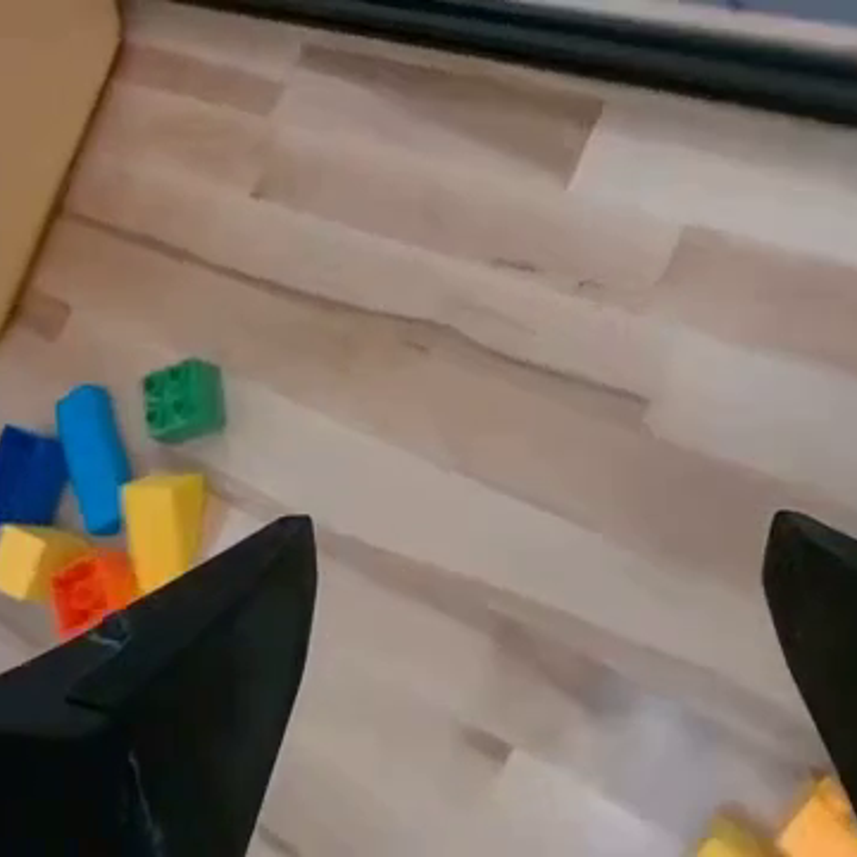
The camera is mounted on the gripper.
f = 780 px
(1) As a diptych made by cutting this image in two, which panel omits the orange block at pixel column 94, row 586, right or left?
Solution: Right.
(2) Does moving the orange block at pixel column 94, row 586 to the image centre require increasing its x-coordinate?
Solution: Yes.
